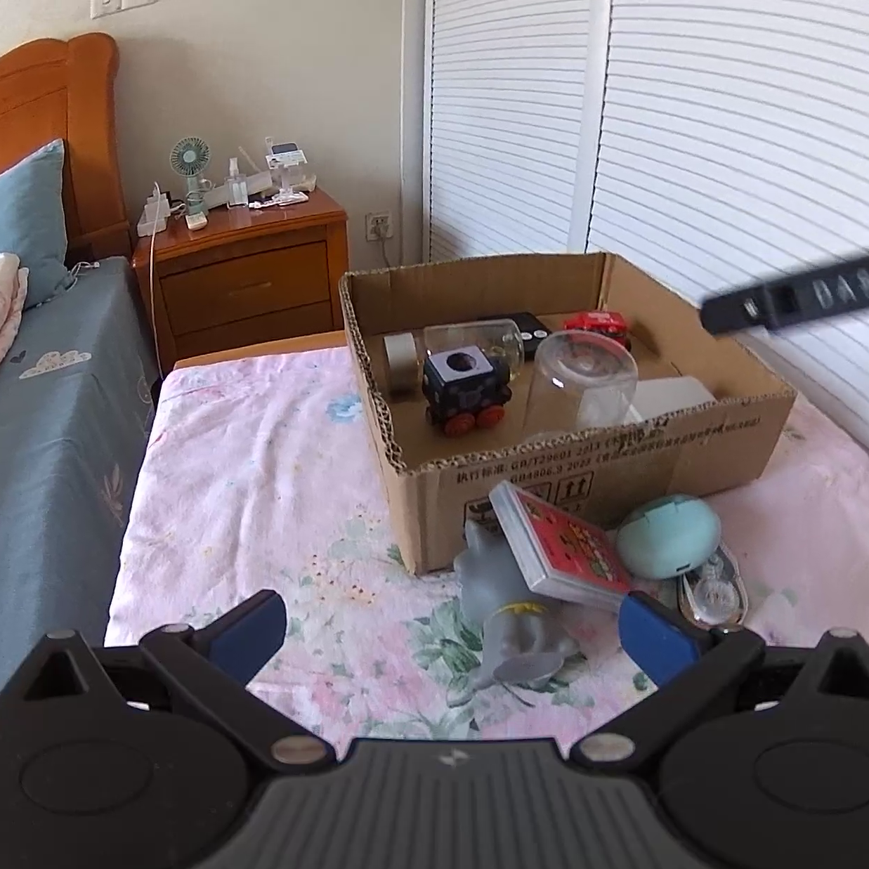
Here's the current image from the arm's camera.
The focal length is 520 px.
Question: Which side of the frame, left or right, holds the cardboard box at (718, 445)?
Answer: Right.

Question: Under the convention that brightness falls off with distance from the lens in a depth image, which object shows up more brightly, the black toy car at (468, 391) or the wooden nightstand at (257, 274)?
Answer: The black toy car.

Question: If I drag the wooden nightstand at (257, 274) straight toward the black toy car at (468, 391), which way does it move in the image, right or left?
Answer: Right.

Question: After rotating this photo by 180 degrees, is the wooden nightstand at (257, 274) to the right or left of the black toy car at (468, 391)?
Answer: Right.

